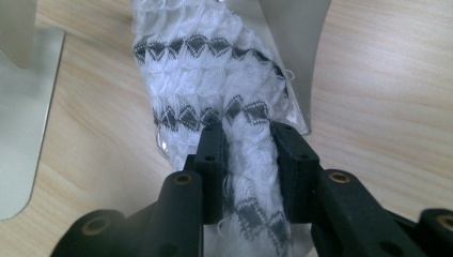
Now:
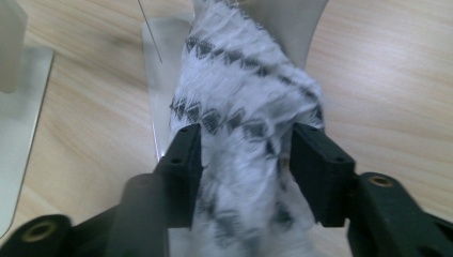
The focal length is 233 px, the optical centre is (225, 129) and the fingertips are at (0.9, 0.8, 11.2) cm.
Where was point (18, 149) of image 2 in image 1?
[34, 127]
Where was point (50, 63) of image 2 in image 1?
[62, 44]
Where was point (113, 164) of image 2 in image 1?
[127, 140]
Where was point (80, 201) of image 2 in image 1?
[96, 177]
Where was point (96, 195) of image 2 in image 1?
[111, 170]
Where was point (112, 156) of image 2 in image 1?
[126, 133]
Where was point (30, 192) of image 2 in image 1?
[47, 168]
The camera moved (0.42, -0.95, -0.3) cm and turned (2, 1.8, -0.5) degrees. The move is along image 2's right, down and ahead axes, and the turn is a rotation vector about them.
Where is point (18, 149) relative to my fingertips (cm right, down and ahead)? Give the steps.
Same point in image 1: (34, 127)
Lens distortion: small
Without the rotation = (34, 127) rotated by (-2, -1.8, 0.5) degrees = (21, 133)
Disparity in y = 133 - 149 = -16 px
Pixels from centre = 133 - 129 = 4 px
Depth = (focal length * move down - pixels from centre * move ahead) / disparity = (233 * (-0.95) - 4 * (-0.3)) / (-16) = (-221.35 - (-1.2)) / (-16) = -220.15 / (-16) = 13.8 cm
Right of the camera = (x - centre x) * depth / focal length = (18 - 225) * 13.8 / 233 = -12.3 cm
Down from the camera = (y - centre y) * depth / focal length = (149 - 129) * 13.8 / 233 = 1.2 cm
Offset = (right, down, depth) - fingertips = (-12.3, 1.2, 13.8) - (0.9, 0.8, 11.2) = (-13.2, 0.4, 2.6) cm
If I closed now, would that point be between the fingertips? no
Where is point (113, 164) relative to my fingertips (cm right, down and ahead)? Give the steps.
Same point in image 1: (127, 140)
Lens distortion: small
Without the rotation = (127, 140) rotated by (-2, -1.8, 0.5) degrees = (118, 147)
Disparity in y = 147 - 164 = -17 px
Pixels from centre = 147 - 129 = 18 px
Depth = (focal length * move down - pixels from centre * move ahead) / disparity = (233 * (-0.95) - 18 * (-0.3)) / (-17) = (-221.35 - (-5.4)) / (-17) = -215.95 / (-17) = 12.7 cm
Right of the camera = (x - centre x) * depth / focal length = (113 - 225) * 12.7 / 233 = -6.1 cm
Down from the camera = (y - centre y) * depth / focal length = (164 - 129) * 12.7 / 233 = 1.9 cm
Offset = (right, down, depth) - fingertips = (-6.1, 1.9, 12.7) - (0.9, 0.8, 11.2) = (-7.0, 1.1, 1.5) cm
If I closed now, would that point be between the fingertips? no
